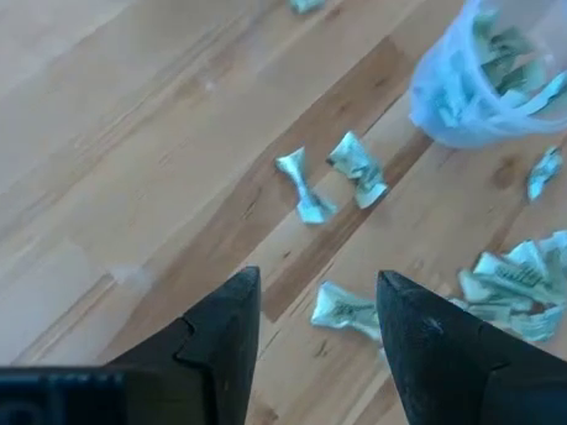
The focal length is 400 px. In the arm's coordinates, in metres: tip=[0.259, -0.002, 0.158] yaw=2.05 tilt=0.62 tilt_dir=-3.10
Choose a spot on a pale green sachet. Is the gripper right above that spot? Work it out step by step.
Pale green sachet: at (316, 209)
Spot straight below the gripper: (232, 300)
Error right in the picture ≈ 0.052 m
Error up in the picture ≈ 0.061 m
Picture right, in the arm's axes = (cos(yaw), sin(yaw)) = (cos(2.05), sin(2.05)) = (-0.461, 0.887)
Picture up, in the arm's axes = (-sin(yaw), cos(yaw)) = (-0.887, -0.461)
Move = error right × picture right + error up × picture up = 0.052 × (-0.461, 0.887) + 0.061 × (-0.887, -0.461) = (-0.078, 0.018) m
Goal = tip + move = (0.259, -0.002) + (-0.078, 0.018) = (0.181, 0.016) m
Length of the move = √((-0.078)² + 0.018²) = 0.080 m
Lined up (within 0.02 m)? 0.080 ≥ 0.02, so no
